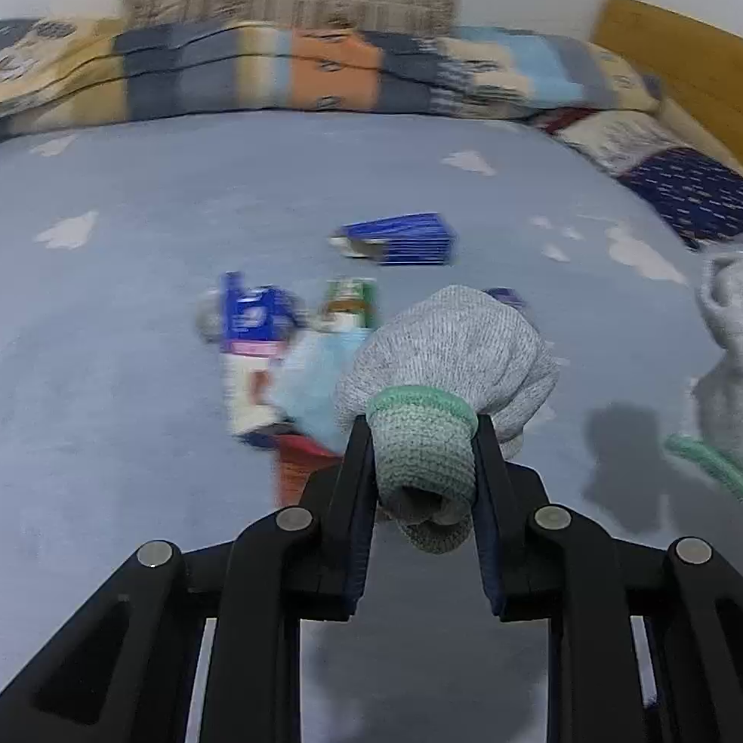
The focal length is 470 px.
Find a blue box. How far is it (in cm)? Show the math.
Position in the image: (399, 240)
Edge pixels: (333, 240), (454, 238)
Size in pixels = √((454 − 333)² + (240 − 238)²) = 121 px
Real size ≈ 11.9 cm
Distance = focal length × real size ÷ size in pixels = 470 × 11.9 ÷ 121 = 46.2 cm
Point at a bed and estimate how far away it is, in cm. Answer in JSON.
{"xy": [47, 410], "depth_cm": 23.9}
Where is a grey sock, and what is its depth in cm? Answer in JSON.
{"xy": [451, 361], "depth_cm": 11.9}
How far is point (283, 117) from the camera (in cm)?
73.5
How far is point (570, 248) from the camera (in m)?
0.56
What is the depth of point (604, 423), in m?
0.34
